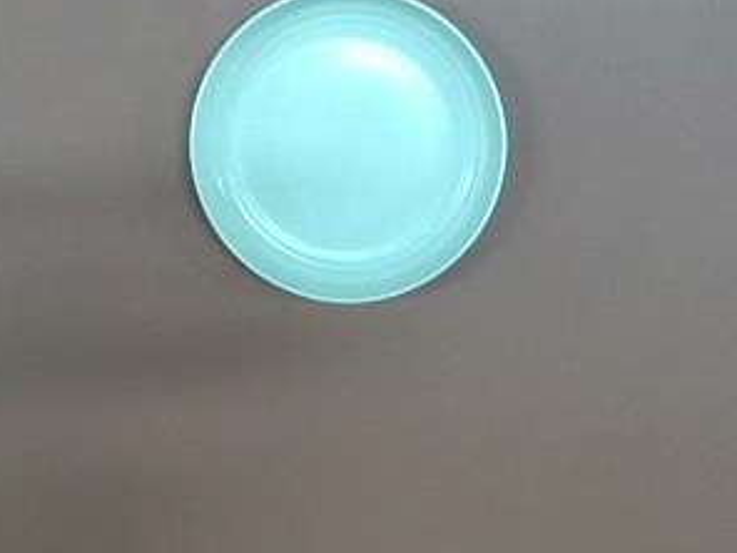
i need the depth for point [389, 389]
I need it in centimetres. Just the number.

67

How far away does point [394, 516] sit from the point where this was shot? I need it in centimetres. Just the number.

70

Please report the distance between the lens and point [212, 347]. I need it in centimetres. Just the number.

66

